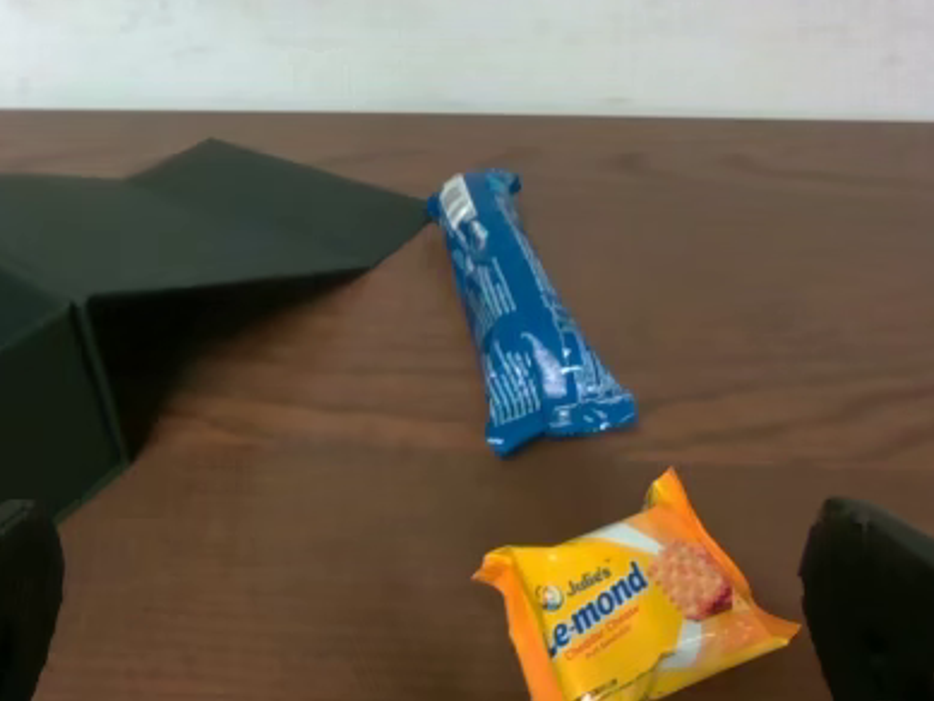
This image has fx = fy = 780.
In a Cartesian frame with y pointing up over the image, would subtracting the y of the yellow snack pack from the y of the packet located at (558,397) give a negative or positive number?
positive

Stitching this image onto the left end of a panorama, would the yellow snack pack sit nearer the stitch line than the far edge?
yes

